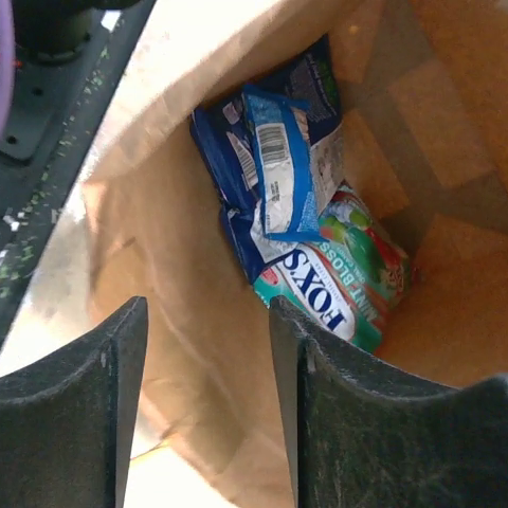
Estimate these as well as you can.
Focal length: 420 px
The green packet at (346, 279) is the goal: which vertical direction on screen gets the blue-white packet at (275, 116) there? down
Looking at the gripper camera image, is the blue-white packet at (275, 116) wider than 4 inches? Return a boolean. false
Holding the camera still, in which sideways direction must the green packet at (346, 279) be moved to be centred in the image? left
